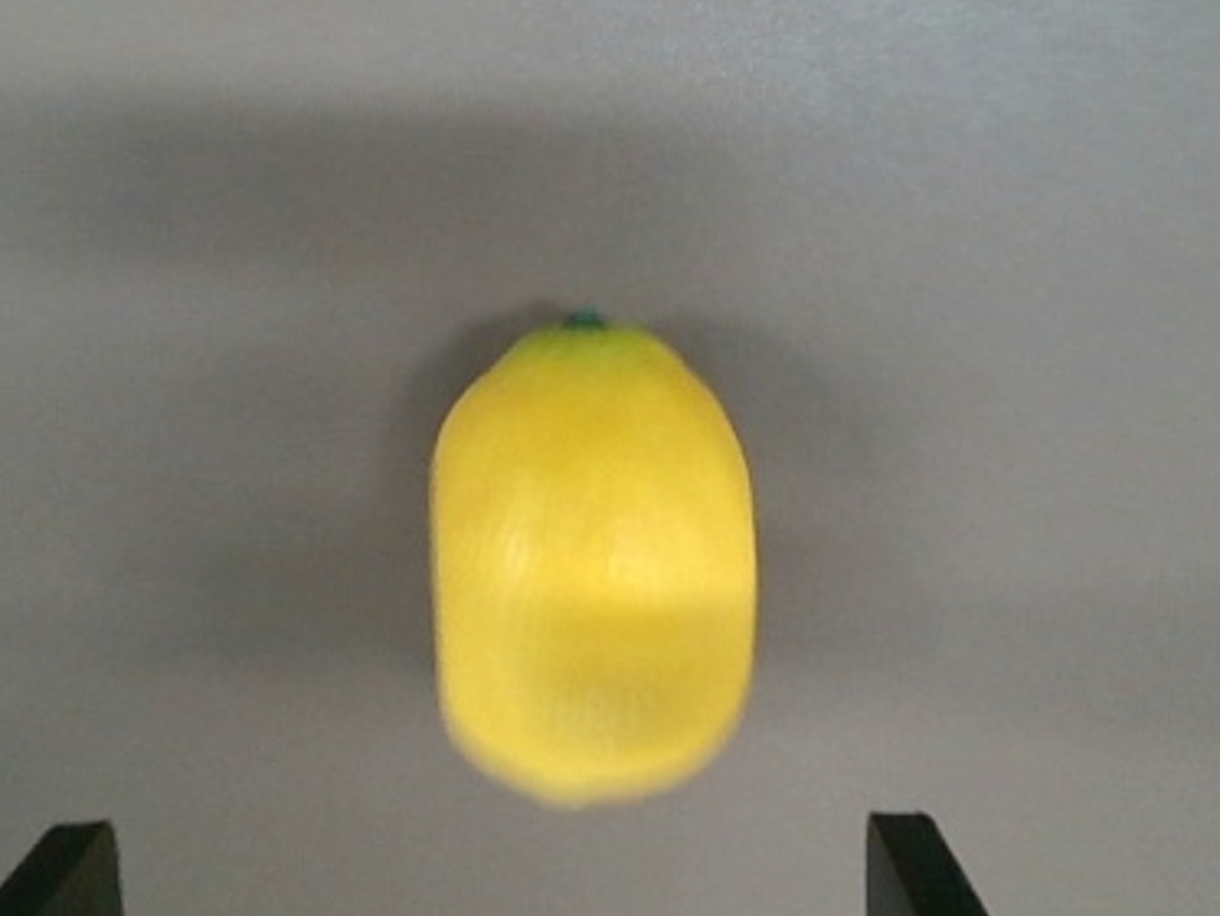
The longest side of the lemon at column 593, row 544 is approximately nine centimetres.
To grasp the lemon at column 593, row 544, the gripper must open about six centimetres.
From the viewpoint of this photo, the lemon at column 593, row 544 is twenty-one centimetres away.
